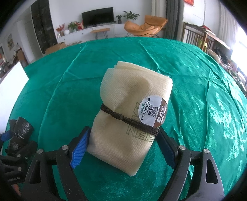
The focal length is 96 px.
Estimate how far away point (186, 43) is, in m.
0.41
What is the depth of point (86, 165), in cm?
9.3
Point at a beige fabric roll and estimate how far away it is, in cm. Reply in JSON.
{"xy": [131, 111], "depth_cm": 9.0}
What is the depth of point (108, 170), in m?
0.09
